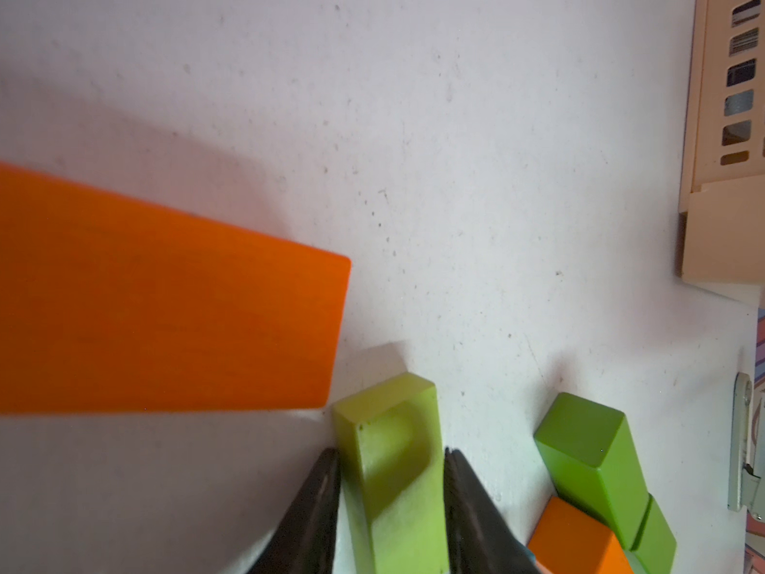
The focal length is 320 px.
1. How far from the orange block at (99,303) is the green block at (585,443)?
174 millimeters
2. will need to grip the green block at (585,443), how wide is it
40 millimeters
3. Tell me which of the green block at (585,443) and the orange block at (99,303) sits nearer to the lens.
the orange block
